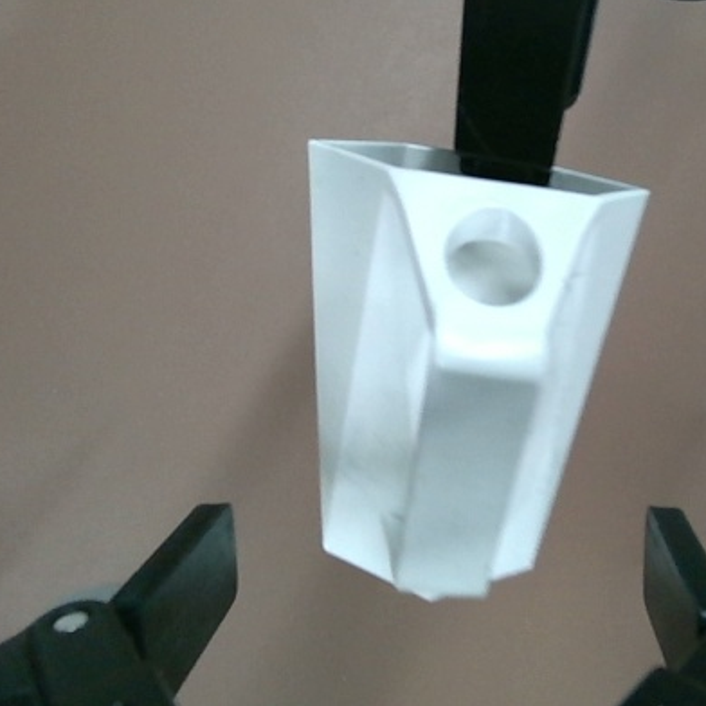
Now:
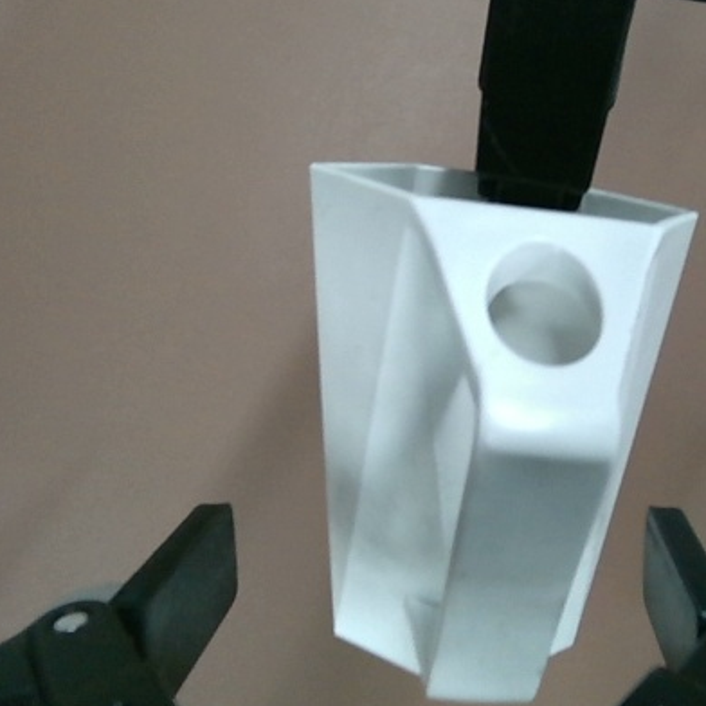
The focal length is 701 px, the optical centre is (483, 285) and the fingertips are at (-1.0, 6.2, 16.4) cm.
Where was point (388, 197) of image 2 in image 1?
[370, 168]
